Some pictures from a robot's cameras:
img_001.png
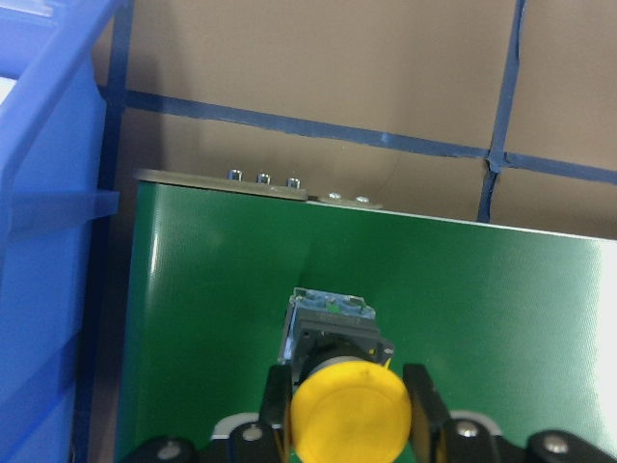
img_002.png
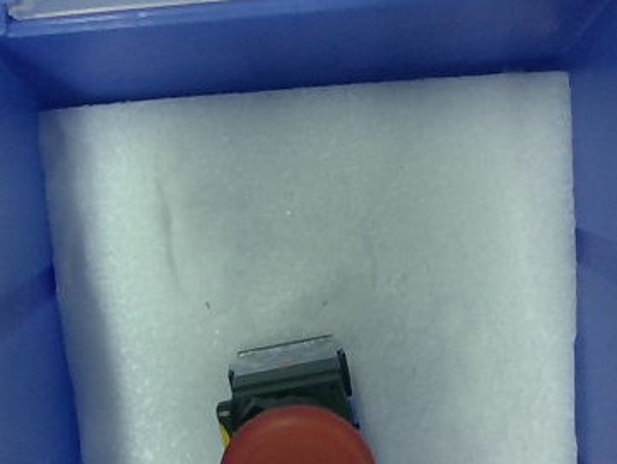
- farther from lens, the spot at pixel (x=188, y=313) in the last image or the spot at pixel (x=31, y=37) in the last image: spot at pixel (x=188, y=313) in the last image
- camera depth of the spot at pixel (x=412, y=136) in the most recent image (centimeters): 26
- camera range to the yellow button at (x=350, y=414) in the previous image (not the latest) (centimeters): 13
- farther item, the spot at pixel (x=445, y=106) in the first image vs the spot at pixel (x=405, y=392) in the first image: spot at pixel (x=445, y=106) in the first image
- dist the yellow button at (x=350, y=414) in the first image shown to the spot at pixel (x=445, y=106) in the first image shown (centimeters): 23
